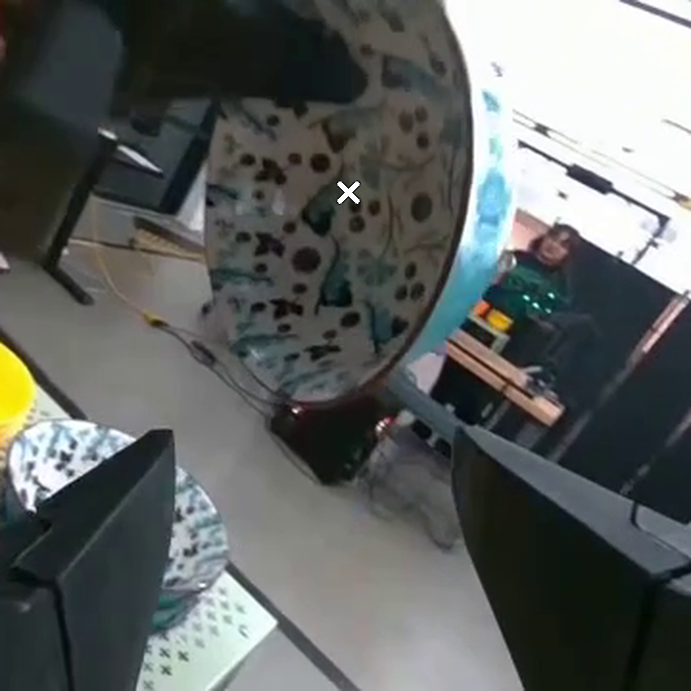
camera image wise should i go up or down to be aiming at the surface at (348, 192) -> up
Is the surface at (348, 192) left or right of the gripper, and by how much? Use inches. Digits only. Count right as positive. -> 0.8
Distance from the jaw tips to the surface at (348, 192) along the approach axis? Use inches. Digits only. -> 5.2
